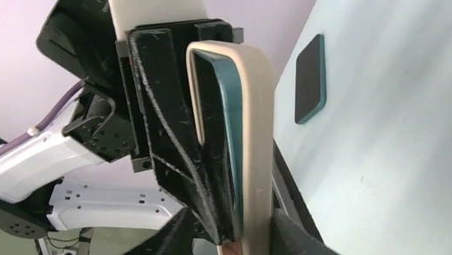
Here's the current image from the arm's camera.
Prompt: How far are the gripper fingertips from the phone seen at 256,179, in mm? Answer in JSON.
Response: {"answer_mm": 32}

